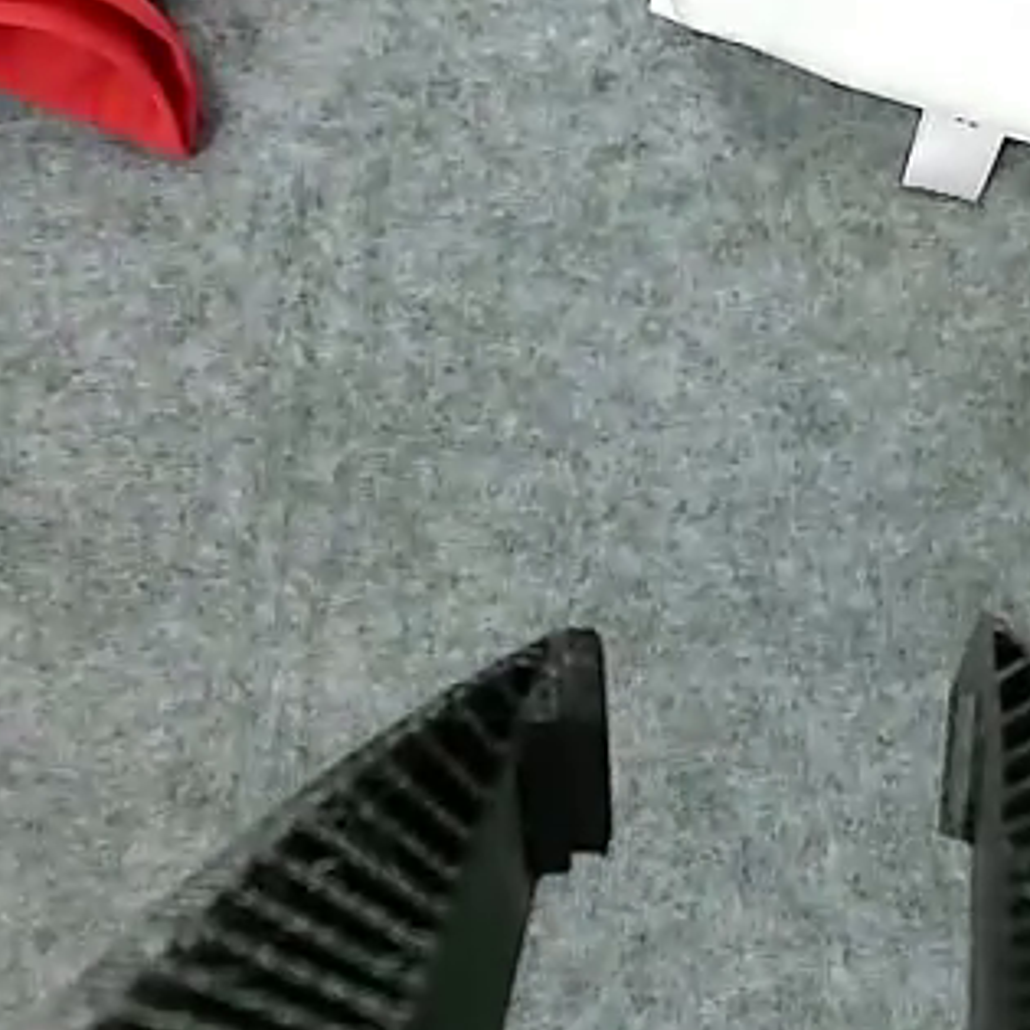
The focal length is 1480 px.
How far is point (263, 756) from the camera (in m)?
0.262
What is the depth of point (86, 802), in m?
0.263
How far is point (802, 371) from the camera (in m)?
0.264
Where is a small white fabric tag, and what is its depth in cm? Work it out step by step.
Pixel: (949, 161)
Opposite edges: (914, 147), (990, 169)
Span in pixels = sqrt((990 - 914)^2 + (169 - 147)^2) = 79 px
True span: about 1.4 cm
Distance = focal length * true span / span in pixels = 1480 * 1.4 / 79 = 26.2 cm
